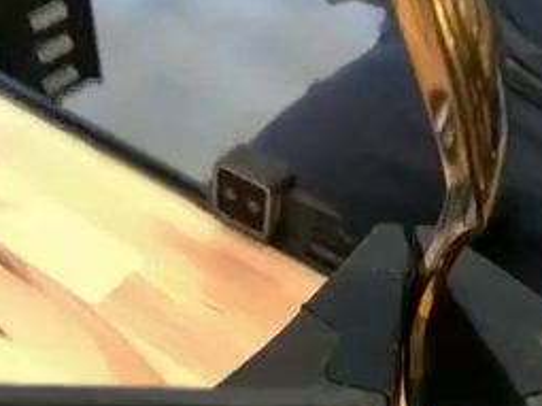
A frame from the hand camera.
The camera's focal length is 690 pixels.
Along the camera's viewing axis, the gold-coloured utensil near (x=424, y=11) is 72 millimetres out.
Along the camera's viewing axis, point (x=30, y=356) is 397 millimetres out.
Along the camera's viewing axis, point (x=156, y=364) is 392 millimetres out.
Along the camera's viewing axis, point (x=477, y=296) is 78 millimetres out.
